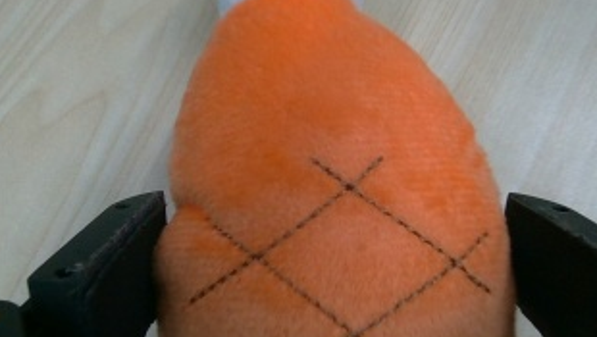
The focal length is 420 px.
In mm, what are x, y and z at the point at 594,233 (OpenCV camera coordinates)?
(52, 12, 73)

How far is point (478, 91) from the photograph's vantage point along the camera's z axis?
5.11 inches

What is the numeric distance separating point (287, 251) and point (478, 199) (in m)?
0.03

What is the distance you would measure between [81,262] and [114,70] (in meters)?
0.09

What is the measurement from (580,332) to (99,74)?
0.486 ft

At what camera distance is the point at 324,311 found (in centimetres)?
6.3

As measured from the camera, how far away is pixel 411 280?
0.212ft

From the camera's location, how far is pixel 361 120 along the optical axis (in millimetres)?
71

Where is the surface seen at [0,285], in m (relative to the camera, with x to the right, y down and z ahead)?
(-0.092, 0.036, 0.126)

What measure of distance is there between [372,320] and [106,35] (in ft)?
0.43

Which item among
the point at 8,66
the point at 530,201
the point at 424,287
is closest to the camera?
the point at 424,287

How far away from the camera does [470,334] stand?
0.213ft

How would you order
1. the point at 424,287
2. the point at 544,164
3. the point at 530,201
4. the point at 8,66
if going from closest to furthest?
the point at 424,287, the point at 530,201, the point at 544,164, the point at 8,66

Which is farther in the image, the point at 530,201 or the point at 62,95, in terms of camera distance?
the point at 62,95

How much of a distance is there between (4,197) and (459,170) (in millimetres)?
137

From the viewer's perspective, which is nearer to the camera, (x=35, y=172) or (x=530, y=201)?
(x=530, y=201)

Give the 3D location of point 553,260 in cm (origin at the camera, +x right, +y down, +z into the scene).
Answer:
(4.8, 1.7, 7.8)

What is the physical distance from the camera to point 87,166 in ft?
0.44

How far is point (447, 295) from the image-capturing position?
65 millimetres

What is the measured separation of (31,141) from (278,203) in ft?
0.36

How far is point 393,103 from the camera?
0.239ft

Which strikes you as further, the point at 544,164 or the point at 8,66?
the point at 8,66

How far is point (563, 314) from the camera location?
0.247 ft
